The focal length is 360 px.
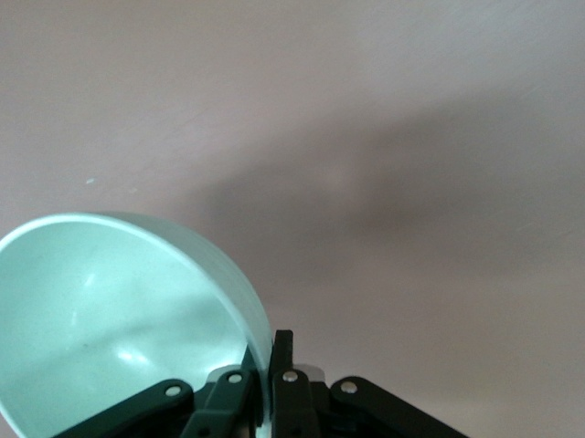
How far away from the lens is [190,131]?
12.45 inches

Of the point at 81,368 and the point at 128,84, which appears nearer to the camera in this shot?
the point at 81,368

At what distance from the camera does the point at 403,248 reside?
0.956 feet

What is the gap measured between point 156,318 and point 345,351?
22.1 cm

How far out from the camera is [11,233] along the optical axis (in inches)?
5.36

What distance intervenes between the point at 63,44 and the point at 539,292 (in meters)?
0.463

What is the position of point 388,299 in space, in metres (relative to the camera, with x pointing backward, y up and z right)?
(-0.314, -0.071, 0.083)

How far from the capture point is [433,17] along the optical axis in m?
0.227

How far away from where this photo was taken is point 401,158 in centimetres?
26.6

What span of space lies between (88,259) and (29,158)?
319 millimetres

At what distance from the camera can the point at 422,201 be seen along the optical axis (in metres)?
0.272

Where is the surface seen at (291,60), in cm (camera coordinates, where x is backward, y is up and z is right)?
(-26.5, 12.1, -0.3)

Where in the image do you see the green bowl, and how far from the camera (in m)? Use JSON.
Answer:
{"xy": [118, 318], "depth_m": 0.181}

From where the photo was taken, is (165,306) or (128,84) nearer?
(165,306)

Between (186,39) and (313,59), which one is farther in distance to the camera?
(186,39)

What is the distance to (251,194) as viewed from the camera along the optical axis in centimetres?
31.9

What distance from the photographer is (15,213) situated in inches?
17.38

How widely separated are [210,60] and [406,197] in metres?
0.192
